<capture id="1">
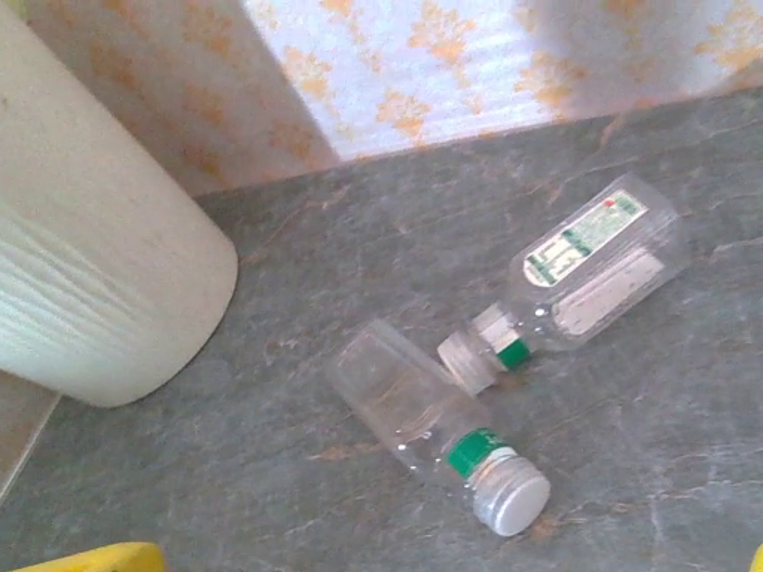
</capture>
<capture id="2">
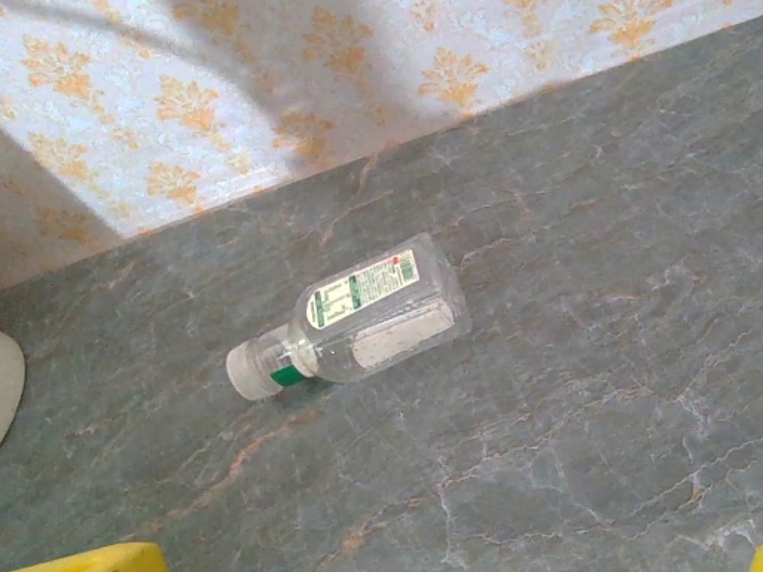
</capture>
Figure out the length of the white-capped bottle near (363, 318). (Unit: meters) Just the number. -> 0.163
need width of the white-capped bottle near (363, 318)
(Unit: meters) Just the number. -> 0.072
